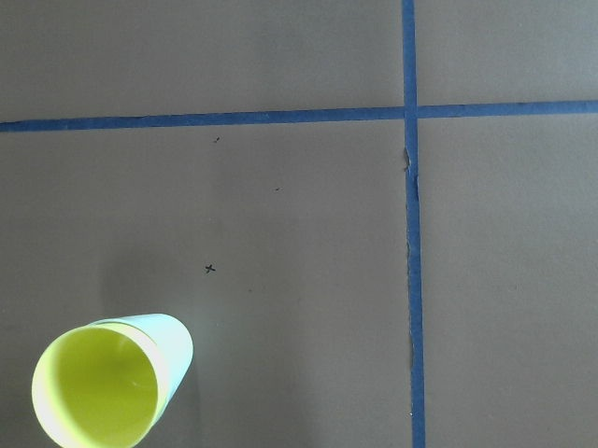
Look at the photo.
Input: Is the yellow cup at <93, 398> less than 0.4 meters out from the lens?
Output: yes
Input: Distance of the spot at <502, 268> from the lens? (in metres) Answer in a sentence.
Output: The camera is 0.342 meters from the spot at <502, 268>.
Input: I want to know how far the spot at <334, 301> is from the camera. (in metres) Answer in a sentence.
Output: The spot at <334, 301> sits about 0.347 meters away.
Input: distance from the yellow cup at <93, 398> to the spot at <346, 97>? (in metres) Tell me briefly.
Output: ~0.292 meters
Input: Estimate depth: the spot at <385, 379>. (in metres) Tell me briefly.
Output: Approximately 0.342 meters.
